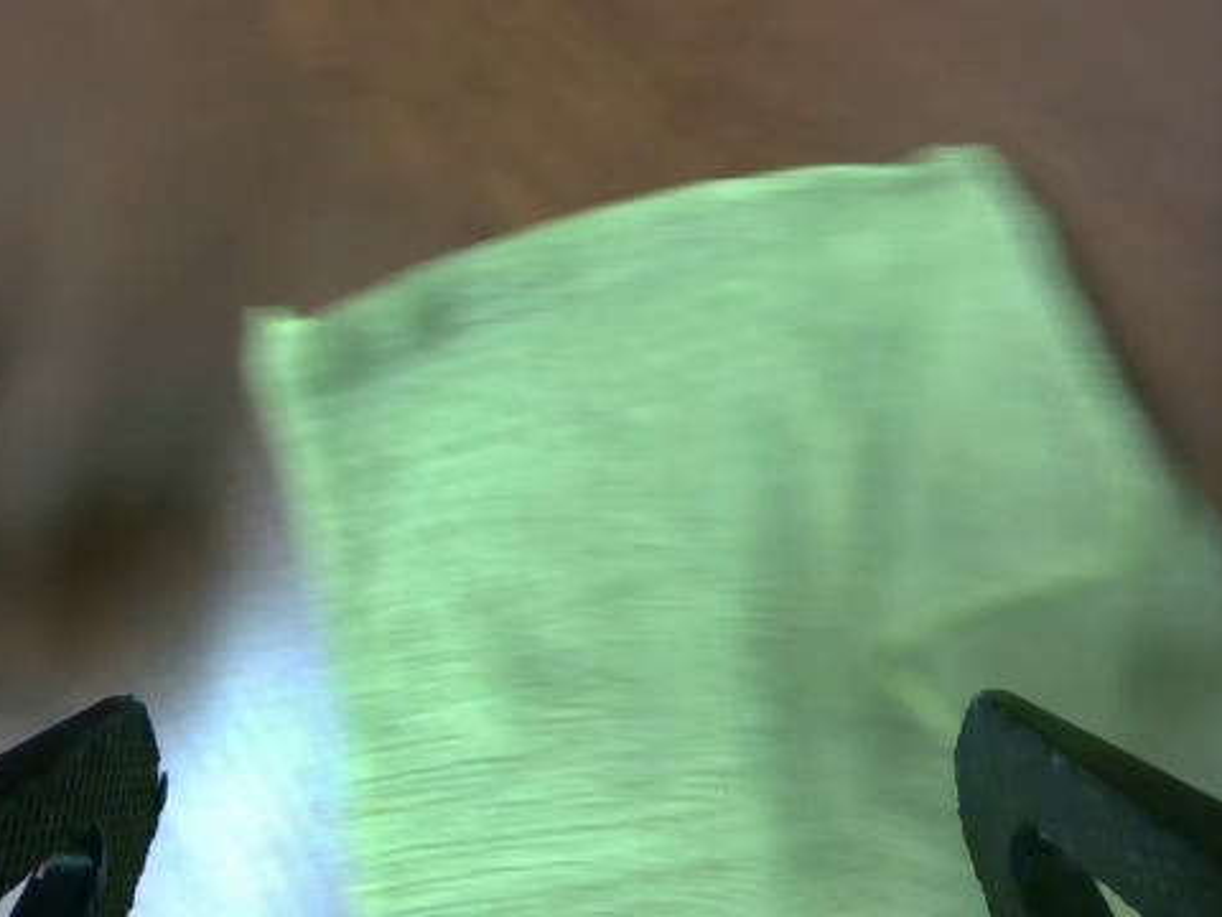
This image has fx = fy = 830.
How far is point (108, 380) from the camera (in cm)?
26.3
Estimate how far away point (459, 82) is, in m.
0.262
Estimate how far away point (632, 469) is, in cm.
22.7
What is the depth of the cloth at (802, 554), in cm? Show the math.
Physical size ≈ 22.6 cm
Edge pixels: (326, 630), (1189, 494)
Apparent size = sqrt((1189 - 326)^2 + (630 - 494)^2) = 874 px
Distance from the camera = focal length * physical size / apparent size = 830 * 22.6 / 874 = 21.5 cm
